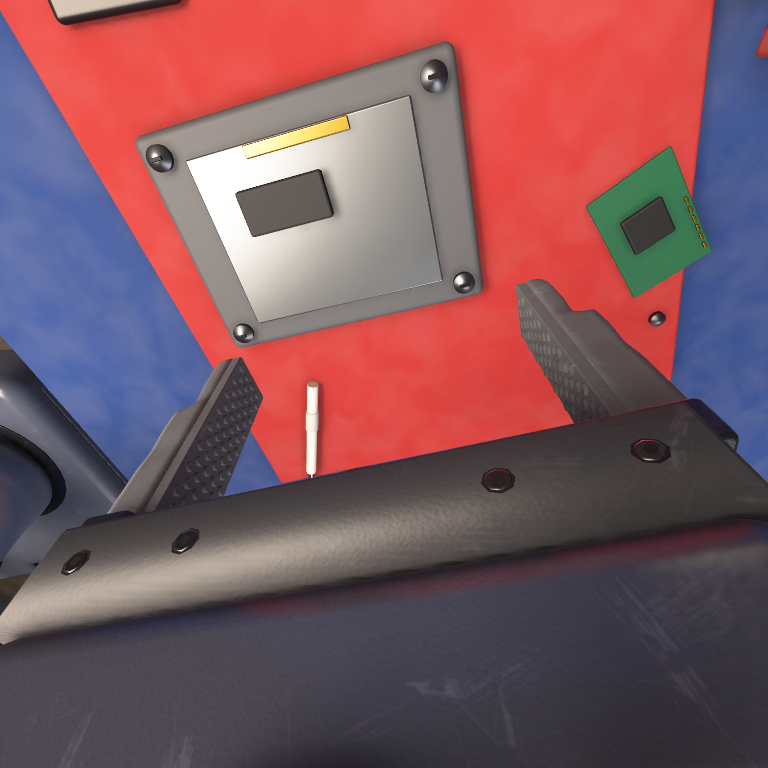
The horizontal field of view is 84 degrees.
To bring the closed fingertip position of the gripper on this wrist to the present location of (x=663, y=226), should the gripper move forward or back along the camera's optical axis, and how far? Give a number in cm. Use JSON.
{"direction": "forward", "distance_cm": 14.7}

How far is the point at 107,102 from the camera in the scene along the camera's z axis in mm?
268

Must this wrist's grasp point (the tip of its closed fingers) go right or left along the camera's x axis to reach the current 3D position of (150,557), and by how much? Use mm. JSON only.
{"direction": "left", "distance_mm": 36}

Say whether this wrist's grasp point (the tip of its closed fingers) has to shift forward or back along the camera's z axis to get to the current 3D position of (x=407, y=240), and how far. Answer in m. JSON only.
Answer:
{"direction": "forward", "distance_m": 0.145}

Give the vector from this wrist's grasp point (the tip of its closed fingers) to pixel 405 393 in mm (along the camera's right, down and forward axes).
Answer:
(22, 23, 238)

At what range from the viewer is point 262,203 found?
28.1cm

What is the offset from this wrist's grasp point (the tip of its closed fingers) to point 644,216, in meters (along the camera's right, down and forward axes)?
(0.187, -0.105, 0.143)

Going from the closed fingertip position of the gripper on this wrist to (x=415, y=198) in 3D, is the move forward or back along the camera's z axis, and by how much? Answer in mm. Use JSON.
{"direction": "forward", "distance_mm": 130}

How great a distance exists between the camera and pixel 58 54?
0.836ft

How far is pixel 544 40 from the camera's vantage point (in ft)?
0.822

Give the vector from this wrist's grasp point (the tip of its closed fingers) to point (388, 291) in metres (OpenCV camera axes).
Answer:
(0.005, -0.056, 0.167)

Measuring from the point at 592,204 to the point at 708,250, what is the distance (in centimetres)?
10.1

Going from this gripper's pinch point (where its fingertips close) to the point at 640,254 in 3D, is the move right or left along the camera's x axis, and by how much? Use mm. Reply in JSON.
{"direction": "right", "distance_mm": 195}

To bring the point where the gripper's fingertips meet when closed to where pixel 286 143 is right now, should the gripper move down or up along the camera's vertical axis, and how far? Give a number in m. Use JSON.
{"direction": "up", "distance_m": 0.137}

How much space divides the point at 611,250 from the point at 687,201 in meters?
0.054

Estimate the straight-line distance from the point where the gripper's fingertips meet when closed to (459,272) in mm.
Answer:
185

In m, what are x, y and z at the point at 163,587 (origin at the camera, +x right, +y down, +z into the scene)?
(-0.032, 0.030, 0.062)

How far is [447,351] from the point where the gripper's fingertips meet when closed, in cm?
22.1

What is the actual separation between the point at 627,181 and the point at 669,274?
0.085 metres

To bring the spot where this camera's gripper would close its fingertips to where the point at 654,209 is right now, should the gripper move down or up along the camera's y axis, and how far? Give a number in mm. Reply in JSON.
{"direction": "up", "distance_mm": 108}
